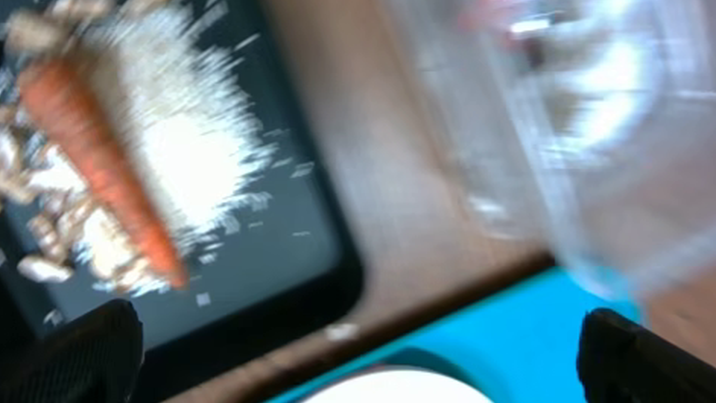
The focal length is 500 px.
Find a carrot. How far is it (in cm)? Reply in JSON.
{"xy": [61, 104], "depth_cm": 21.3}
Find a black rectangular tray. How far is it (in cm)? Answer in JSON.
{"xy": [280, 280], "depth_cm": 28.8}
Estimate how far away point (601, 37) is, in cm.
30.6
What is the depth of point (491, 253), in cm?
31.8
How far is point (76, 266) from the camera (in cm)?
25.8
